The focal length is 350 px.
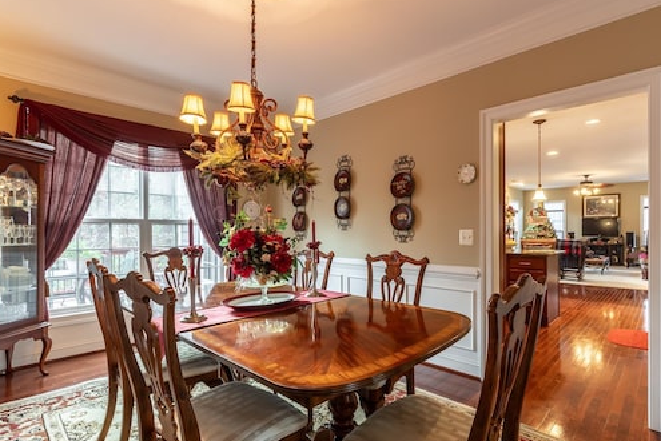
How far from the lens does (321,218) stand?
4.08 meters

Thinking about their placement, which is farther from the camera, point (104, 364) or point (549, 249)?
point (549, 249)

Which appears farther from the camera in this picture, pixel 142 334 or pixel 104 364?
pixel 104 364

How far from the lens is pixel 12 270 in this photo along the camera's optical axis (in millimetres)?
2847

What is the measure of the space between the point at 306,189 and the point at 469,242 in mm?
2002

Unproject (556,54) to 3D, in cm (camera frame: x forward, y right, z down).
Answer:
(235, 155, -114)

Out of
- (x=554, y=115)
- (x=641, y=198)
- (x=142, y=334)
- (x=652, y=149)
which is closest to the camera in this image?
(x=142, y=334)

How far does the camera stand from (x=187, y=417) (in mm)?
1113

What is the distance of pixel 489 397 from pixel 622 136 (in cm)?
596

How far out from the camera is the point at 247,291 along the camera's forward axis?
246cm

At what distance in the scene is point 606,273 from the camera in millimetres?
8647

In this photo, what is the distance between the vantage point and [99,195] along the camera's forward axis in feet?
11.8

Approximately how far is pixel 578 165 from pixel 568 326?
4.70 meters

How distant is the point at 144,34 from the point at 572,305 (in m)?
6.24

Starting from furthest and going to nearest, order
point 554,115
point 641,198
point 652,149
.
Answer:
point 641,198 > point 554,115 > point 652,149

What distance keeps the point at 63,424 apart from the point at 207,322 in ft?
4.45

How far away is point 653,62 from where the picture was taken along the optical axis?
198cm

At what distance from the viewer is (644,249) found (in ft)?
28.0

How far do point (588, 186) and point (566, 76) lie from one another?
921 centimetres

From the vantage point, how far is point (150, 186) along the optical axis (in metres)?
3.91

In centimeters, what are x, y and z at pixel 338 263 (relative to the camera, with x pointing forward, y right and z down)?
(386, 10, 49)

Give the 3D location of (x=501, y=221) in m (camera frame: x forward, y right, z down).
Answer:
(2.86, 1.44, 0.01)

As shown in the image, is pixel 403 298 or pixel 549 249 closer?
pixel 403 298
